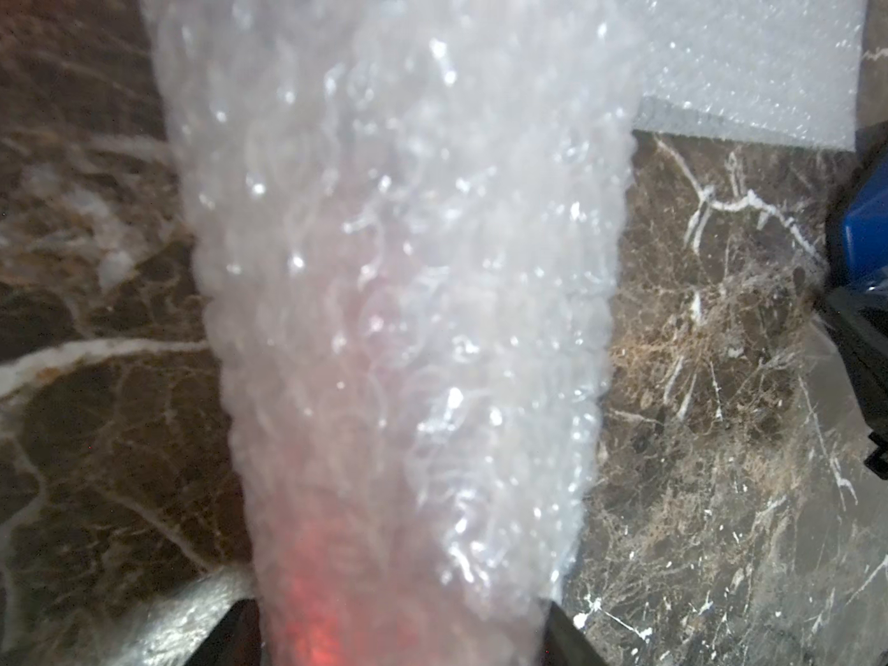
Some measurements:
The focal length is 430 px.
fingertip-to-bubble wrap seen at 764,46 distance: 11 inches
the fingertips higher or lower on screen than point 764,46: lower
